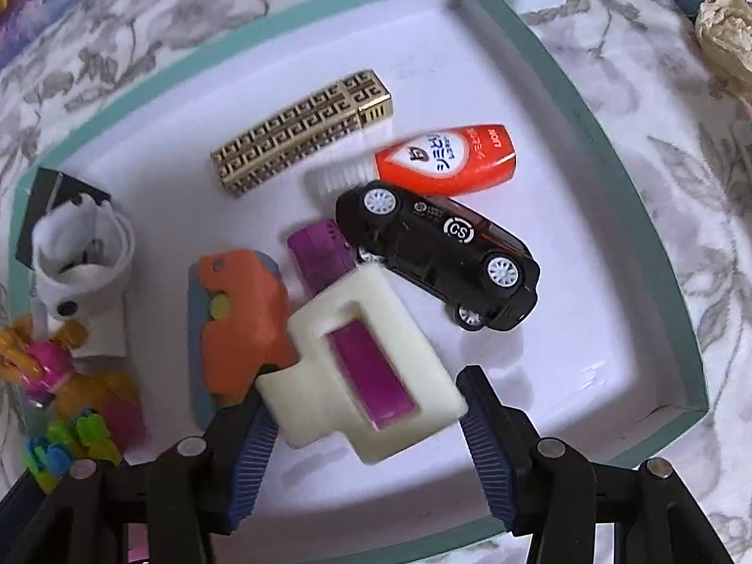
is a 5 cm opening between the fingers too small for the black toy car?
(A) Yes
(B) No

B

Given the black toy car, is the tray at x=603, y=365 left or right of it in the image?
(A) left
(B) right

B

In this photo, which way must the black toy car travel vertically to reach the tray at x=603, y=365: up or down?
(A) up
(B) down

B

